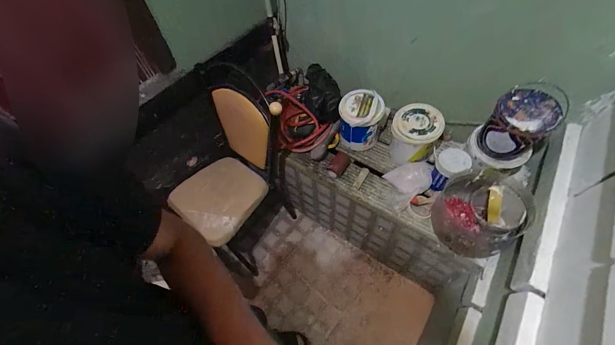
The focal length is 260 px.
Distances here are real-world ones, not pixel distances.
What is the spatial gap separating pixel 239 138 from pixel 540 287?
1062 millimetres

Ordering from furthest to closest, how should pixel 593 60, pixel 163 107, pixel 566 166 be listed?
pixel 163 107 > pixel 566 166 > pixel 593 60

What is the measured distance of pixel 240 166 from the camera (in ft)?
3.87

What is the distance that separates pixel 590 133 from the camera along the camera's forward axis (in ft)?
2.38

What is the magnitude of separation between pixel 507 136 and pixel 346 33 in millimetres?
591

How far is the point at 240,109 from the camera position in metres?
0.97

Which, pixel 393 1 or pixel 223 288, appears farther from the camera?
pixel 393 1

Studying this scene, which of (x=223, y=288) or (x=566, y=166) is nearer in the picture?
(x=223, y=288)

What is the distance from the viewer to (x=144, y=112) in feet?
3.44

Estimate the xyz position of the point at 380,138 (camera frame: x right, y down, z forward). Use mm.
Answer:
(328, -151, 1158)

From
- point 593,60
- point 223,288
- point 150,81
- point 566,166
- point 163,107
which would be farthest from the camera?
point 163,107

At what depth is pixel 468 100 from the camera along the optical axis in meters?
1.37

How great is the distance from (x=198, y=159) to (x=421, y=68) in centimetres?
109.0

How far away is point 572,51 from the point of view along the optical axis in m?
0.67

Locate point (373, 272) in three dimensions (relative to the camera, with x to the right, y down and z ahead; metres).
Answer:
(0.343, 0.526, 1.354)

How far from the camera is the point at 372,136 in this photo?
1.06m

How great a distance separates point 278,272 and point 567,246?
1.15 meters

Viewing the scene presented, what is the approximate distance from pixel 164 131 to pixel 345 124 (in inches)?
29.92

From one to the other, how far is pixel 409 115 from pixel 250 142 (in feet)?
2.15

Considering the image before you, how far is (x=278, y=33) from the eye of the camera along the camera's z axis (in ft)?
3.31

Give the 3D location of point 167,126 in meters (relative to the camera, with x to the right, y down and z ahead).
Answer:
(-0.588, -0.195, 1.088)

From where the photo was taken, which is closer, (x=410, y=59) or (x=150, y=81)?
(x=150, y=81)

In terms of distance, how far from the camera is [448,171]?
0.88 metres
